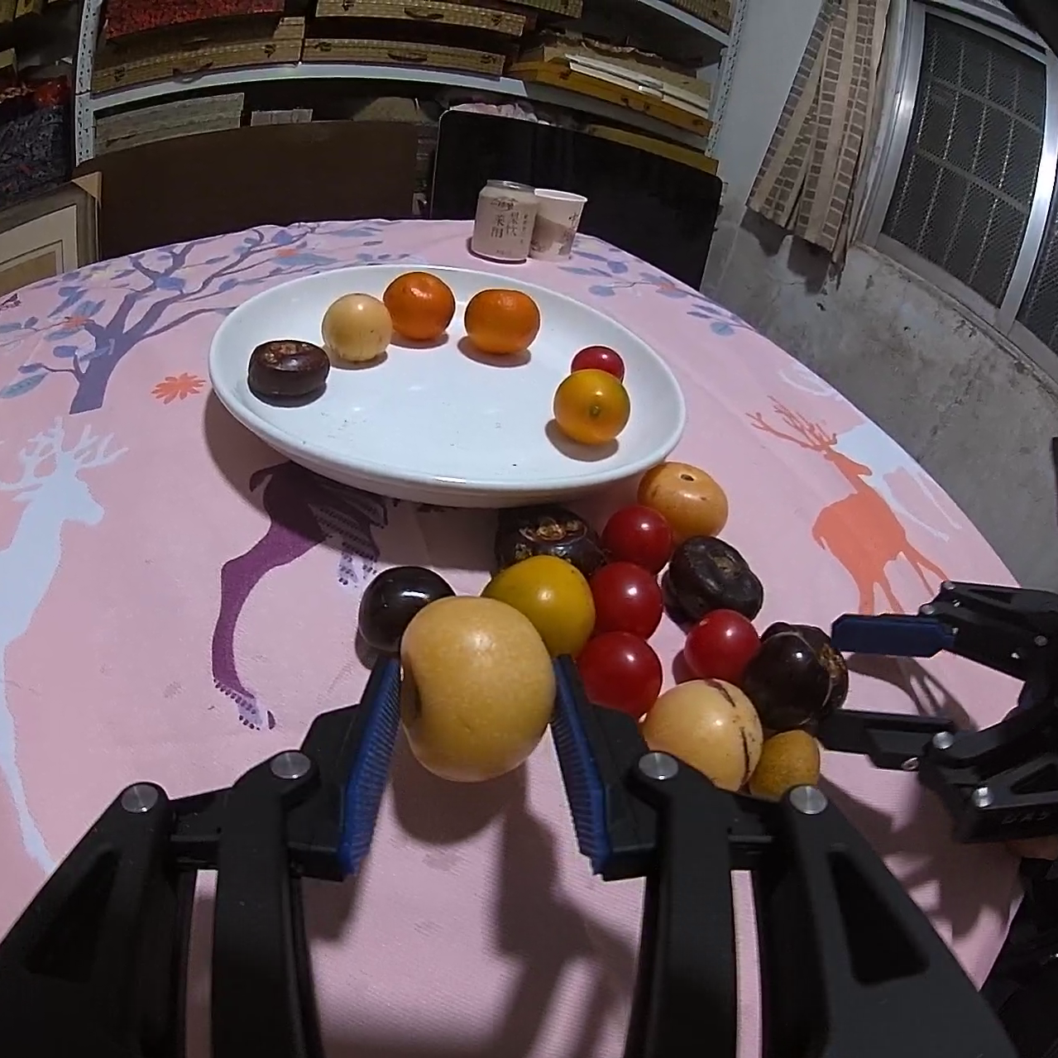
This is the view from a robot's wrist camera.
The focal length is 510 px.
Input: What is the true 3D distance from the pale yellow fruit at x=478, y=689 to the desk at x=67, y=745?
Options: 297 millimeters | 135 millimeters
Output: 135 millimeters
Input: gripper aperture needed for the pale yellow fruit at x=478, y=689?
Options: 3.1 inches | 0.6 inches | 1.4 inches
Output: 1.4 inches
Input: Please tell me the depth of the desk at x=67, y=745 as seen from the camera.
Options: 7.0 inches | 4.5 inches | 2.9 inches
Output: 4.5 inches
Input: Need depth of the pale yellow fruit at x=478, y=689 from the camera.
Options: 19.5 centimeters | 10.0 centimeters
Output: 10.0 centimeters
